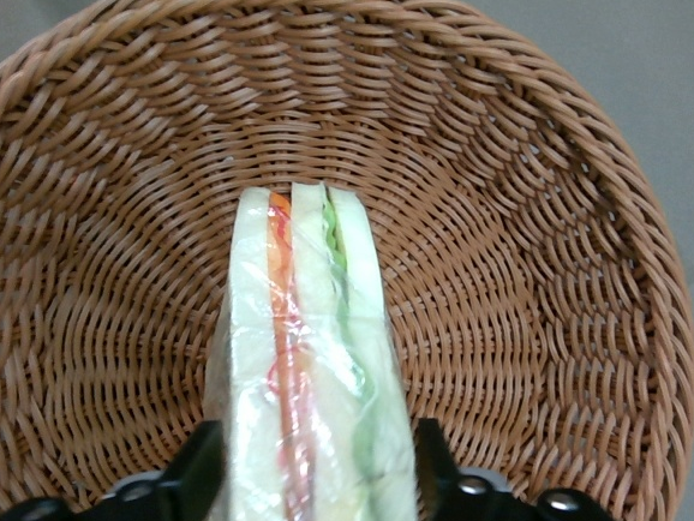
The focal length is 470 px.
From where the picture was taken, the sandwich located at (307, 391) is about 126 mm away.
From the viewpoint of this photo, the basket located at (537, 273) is 209 mm away.
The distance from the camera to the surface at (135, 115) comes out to 184 mm.
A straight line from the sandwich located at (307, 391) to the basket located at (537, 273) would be 130 mm long.
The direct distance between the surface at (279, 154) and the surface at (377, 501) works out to 142 mm.
